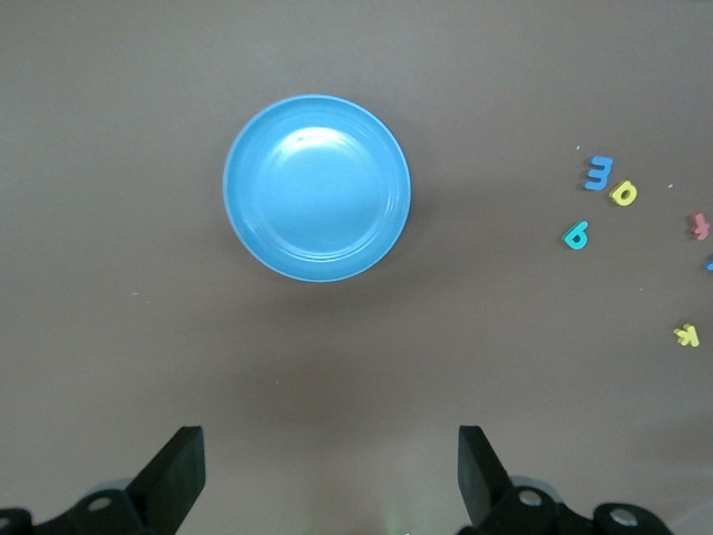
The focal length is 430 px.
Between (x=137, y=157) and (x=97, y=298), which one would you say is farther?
(x=97, y=298)

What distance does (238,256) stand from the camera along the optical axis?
1.645ft

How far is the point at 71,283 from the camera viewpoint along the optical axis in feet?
1.65

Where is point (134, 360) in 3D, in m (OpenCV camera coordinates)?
(-0.282, 0.110, 0.537)

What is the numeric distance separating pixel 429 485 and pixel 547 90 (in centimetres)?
53.5

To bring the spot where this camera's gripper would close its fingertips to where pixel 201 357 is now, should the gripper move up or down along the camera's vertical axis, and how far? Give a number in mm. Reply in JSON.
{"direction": "down", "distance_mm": 44}

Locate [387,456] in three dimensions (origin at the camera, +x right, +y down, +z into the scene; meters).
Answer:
(0.038, 0.256, 0.598)

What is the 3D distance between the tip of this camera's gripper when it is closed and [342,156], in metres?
0.35

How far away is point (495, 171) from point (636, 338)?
29.9cm

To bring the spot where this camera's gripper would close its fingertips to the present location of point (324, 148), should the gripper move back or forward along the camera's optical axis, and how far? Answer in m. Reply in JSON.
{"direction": "forward", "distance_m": 0.298}

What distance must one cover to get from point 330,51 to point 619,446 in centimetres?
64.5

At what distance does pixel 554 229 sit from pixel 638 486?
43.3 centimetres

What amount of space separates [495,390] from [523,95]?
1.197 feet

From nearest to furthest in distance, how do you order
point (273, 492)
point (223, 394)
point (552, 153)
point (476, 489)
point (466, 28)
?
point (476, 489) → point (466, 28) → point (552, 153) → point (223, 394) → point (273, 492)

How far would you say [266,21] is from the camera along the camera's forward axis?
1.404ft

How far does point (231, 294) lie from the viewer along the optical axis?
515 millimetres

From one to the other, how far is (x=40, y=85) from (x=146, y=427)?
0.42 m

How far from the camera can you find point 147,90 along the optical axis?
443 millimetres

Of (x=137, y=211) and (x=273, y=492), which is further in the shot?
(x=273, y=492)

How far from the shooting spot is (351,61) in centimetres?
44.3

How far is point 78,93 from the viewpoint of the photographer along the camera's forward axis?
44.1cm

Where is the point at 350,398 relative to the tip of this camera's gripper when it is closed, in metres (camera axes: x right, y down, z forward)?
(-0.002, 0.103, 0.402)

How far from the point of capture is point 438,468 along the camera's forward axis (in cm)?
60.9

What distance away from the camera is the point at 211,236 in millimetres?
493

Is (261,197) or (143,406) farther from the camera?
(143,406)

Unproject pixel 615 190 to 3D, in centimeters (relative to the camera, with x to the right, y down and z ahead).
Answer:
(29.4, -9.5, 49.3)

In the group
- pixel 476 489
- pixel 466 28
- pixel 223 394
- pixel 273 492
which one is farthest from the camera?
pixel 273 492
